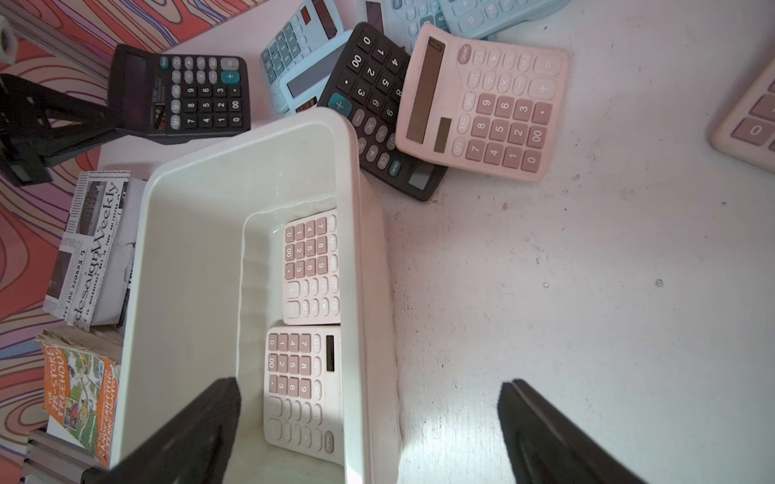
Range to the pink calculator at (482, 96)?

Approximately 26.4 cm

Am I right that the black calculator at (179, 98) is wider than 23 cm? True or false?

False

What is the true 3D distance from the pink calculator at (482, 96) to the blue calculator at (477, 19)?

Approximately 8.6 cm

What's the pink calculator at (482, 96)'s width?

Approximately 15.1 cm

